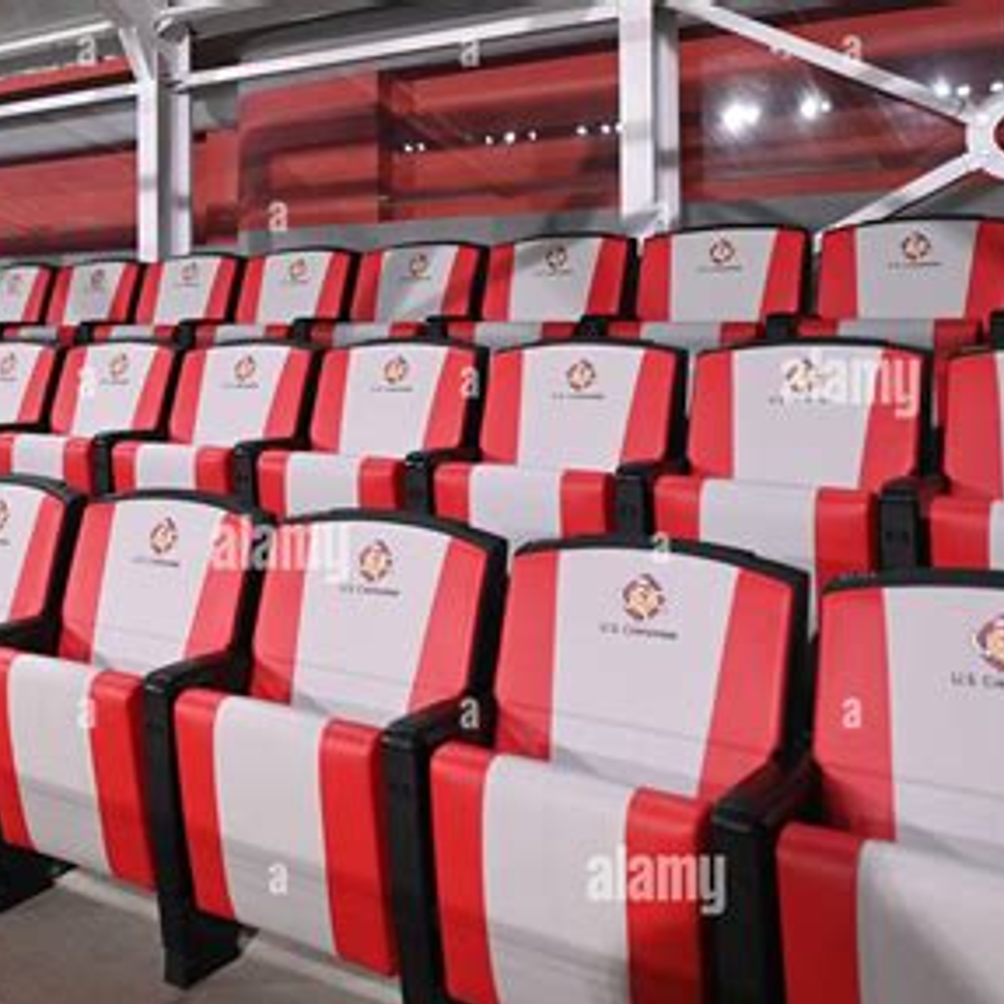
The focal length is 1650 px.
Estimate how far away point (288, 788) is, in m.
2.575
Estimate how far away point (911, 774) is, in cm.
235.1
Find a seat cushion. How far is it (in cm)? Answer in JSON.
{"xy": [578, 907], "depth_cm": 230.1}
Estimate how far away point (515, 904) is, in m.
2.368
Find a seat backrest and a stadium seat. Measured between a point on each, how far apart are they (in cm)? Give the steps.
Seat backrest: at (648, 659), depth: about 261.1 cm
Stadium seat: at (596, 806), depth: about 225.9 cm
Gap across the image: about 24.2 cm
Depth gap = 261.1 - 225.9 = 35.2 cm
Distance = sqrt(gap across the image^2 + depth gap^2) = sqrt(24.2^2 + 35.2^2) = 42.7 cm
